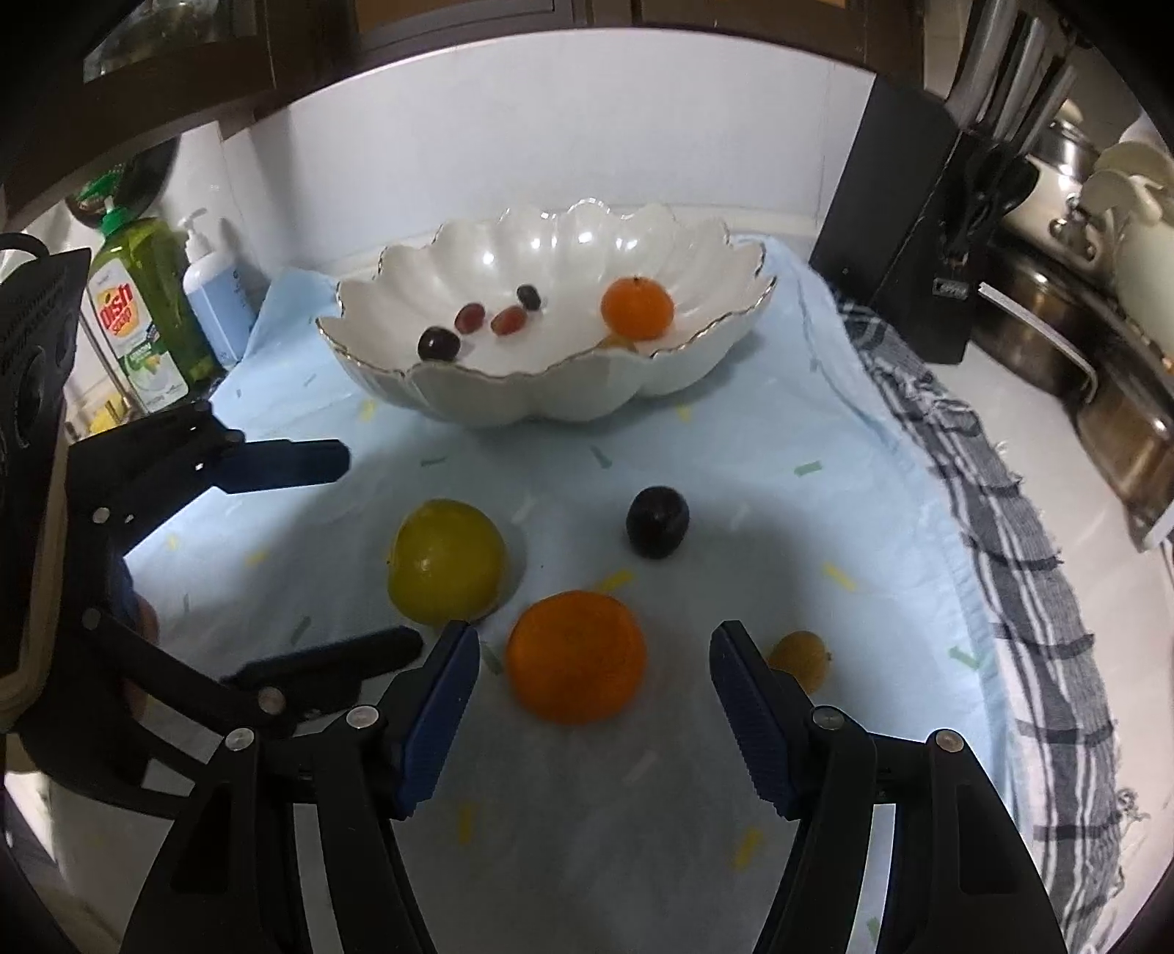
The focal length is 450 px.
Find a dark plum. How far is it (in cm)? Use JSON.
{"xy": [657, 522], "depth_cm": 17.5}
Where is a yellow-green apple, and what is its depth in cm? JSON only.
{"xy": [448, 560], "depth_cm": 14.7}
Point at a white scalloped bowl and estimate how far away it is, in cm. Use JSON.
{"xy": [734, 265], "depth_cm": 26.1}
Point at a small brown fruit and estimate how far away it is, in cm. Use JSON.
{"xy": [804, 657], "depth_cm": 13.6}
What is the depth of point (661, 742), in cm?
13.6
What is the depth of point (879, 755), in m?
0.06
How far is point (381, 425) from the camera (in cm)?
25.2
